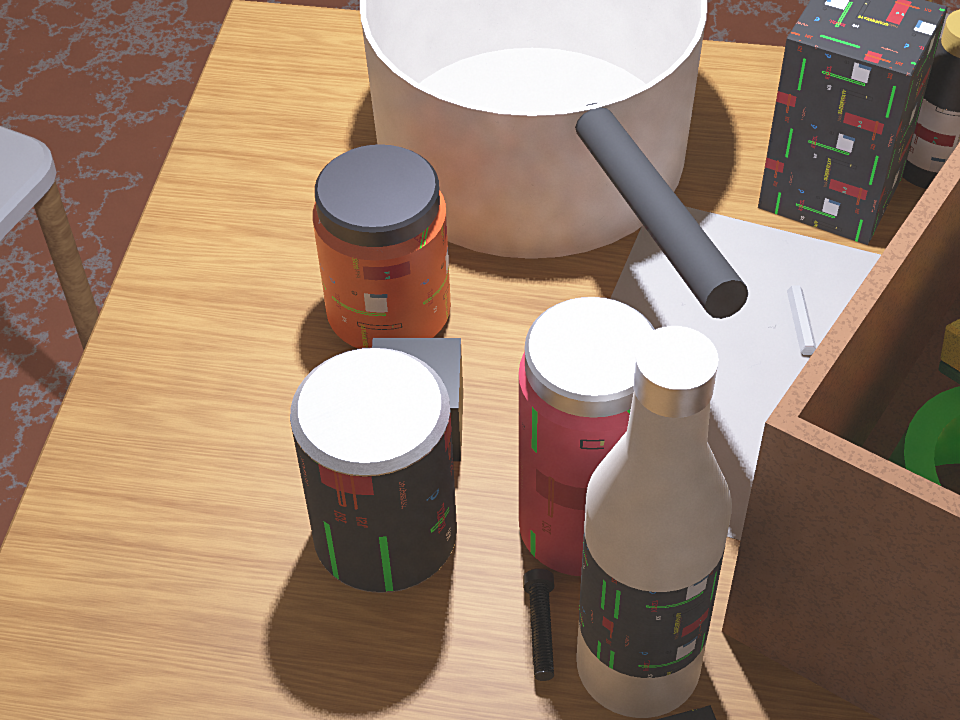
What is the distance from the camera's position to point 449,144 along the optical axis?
84.6cm

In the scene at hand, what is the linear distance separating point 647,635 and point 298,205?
1.312 ft

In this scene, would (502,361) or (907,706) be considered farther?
(502,361)

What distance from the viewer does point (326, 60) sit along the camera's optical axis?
1023 millimetres

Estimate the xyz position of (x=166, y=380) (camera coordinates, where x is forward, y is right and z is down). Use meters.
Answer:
(0.849, -0.176, 0.012)

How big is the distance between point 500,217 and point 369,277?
0.110m

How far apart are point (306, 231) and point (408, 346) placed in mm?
156

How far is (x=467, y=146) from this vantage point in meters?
0.840

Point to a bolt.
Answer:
(540, 620)

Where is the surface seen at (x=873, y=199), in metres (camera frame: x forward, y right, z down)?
(0.876, 0.228, -0.093)

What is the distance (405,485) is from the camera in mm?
689

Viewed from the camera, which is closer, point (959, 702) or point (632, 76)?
point (959, 702)

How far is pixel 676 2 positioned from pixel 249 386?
349 mm

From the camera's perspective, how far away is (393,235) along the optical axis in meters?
0.783

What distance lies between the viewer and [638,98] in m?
0.825

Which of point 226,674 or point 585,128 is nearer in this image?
point 226,674

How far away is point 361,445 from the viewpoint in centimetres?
68.1

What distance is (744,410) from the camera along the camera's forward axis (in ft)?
2.713
